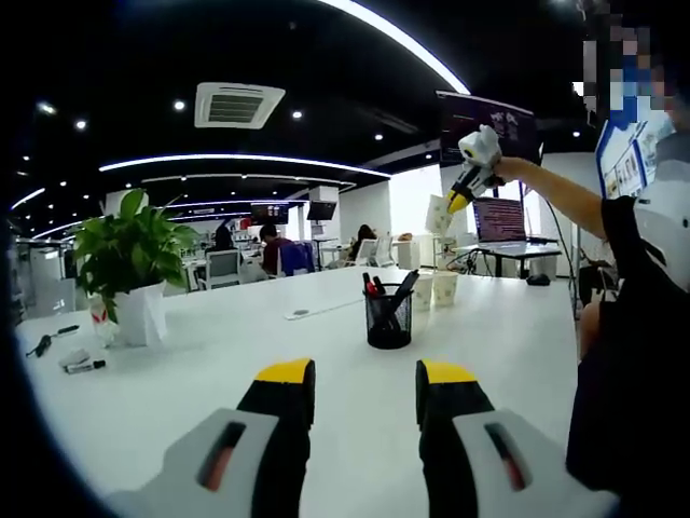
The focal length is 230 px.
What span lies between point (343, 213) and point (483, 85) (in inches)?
180.98

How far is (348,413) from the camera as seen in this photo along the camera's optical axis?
215 millimetres

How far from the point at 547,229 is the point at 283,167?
5900 mm

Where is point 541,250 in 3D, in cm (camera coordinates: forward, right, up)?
(72.8, 76.1, 4.8)

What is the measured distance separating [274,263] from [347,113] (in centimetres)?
245.0

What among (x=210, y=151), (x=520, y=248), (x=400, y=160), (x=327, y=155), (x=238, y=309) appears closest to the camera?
(x=238, y=309)

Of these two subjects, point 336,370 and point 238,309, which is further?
point 238,309

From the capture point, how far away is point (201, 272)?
2.574m

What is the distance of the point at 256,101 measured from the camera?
181.3 cm

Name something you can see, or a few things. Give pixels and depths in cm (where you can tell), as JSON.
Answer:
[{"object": "black pen holder", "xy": [388, 319], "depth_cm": 35.9}, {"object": "potted plant", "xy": [129, 270]}]

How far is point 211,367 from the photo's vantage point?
0.289 metres

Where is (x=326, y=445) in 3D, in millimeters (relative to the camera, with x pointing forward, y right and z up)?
(167, -33, -178)

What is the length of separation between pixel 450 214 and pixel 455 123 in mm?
674

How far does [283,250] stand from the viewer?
7.848 ft

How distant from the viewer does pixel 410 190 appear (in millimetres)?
5195

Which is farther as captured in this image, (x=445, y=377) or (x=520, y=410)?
(x=520, y=410)

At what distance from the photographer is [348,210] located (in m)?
5.841

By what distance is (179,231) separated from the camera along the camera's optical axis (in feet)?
1.343
